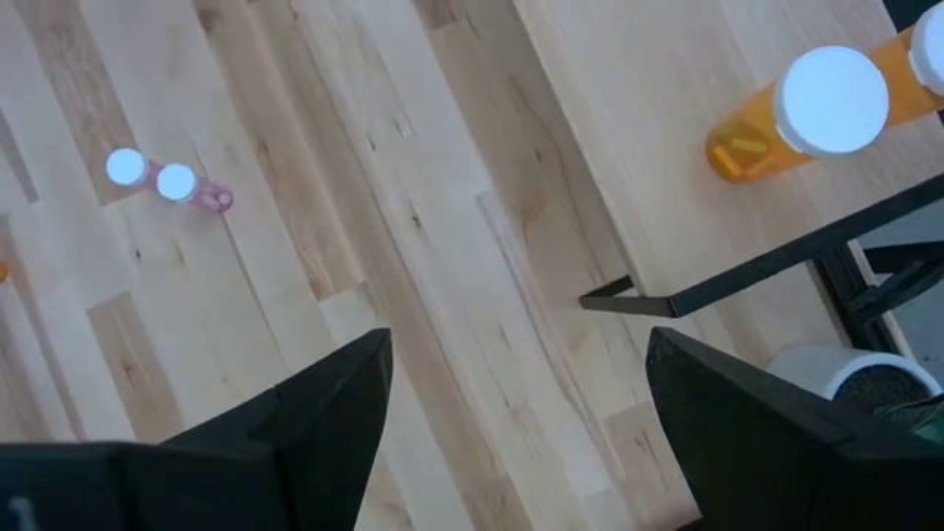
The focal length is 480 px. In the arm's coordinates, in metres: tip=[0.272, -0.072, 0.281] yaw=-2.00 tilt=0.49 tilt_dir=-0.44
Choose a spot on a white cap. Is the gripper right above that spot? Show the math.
White cap: pixel (831, 96)
Spot straight below the gripper: (486, 333)
Error right in the image ≈ 0.136 m
Error up in the image ≈ 0.100 m
Image right, in the arm's axes = (cos(yaw), sin(yaw)) = (cos(-2.00), sin(-2.00)) = (-0.416, -0.909)
Image up, in the arm's axes = (-sin(yaw), cos(yaw)) = (0.909, -0.416)
Move = error right * image right + error up * image up = 0.136 * (-0.416, -0.909) + 0.100 * (0.909, -0.416) = (0.034, -0.165) m
Target = tip + move = (0.272, -0.072) + (0.034, -0.165) = (0.306, -0.237) m
Length of the move = sqrt(0.034^2 + (-0.165)^2) = 0.168 m
Lined up (within 0.02 m)? 0.168 >= 0.02, so no
